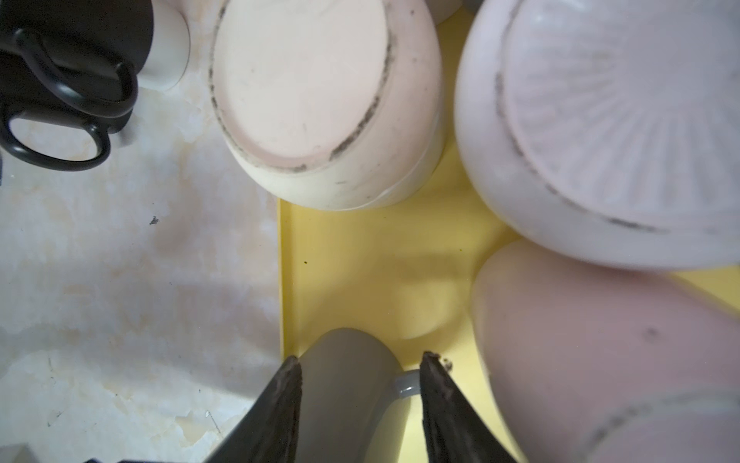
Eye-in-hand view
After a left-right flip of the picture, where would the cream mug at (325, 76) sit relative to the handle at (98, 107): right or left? left
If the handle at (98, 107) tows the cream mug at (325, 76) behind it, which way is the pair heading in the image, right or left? left
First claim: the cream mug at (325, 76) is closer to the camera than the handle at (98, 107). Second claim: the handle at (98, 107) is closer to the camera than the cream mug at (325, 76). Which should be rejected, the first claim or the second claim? the second claim
